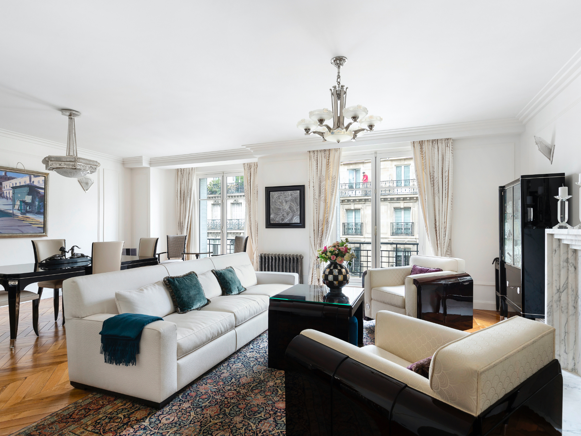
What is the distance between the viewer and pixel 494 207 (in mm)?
4778

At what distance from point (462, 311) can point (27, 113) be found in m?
5.72

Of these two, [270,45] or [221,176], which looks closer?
[270,45]

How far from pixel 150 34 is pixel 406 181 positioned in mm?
4207

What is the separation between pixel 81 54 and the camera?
2782mm

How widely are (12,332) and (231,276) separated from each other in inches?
86.6

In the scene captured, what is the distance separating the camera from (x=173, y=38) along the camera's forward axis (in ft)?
8.38

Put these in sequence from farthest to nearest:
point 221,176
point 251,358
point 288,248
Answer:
point 221,176 > point 288,248 > point 251,358

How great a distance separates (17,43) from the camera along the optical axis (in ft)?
8.51

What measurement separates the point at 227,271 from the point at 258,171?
8.99ft

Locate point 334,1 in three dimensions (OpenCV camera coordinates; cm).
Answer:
(28, -140, 215)

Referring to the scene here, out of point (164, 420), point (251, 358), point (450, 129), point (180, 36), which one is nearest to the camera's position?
point (164, 420)

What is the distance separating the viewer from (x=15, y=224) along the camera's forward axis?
5.16 metres

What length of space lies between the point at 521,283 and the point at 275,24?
11.2ft

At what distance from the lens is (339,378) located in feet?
4.12

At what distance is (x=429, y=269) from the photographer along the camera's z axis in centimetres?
394

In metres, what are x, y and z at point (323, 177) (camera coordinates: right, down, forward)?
(0.55, -0.69, 5.67)

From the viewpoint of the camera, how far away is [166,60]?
2.91 meters

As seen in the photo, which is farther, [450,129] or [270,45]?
[450,129]

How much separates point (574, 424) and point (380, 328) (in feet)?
4.18

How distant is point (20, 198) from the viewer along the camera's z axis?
524cm

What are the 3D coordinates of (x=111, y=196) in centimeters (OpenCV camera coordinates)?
(-375, -45, 698)

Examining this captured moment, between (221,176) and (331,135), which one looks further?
(221,176)
